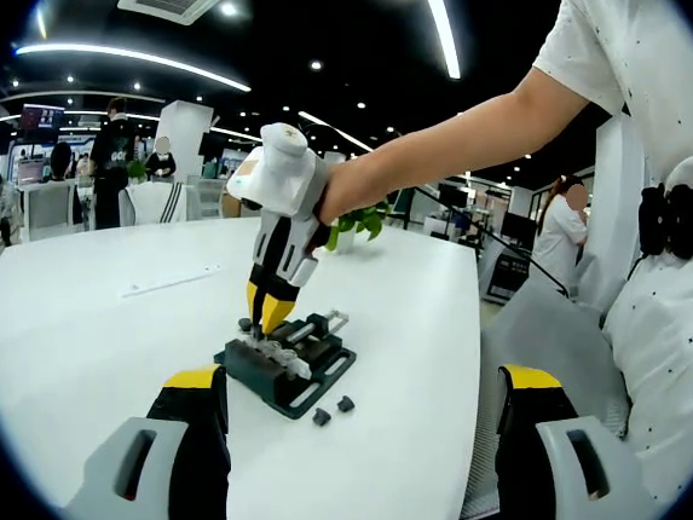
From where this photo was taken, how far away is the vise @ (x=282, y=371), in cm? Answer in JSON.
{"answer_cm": 23.7}
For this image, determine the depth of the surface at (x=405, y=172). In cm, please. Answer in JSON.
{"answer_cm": 24.1}
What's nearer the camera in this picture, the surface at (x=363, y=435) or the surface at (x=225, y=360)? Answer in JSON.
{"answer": "surface at (x=363, y=435)"}
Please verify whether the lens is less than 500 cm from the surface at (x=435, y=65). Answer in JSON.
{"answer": true}
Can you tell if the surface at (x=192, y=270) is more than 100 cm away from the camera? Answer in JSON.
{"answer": false}
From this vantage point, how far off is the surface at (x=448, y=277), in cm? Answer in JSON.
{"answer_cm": 88.7}
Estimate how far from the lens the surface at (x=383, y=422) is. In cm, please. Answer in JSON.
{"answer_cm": 23.9}
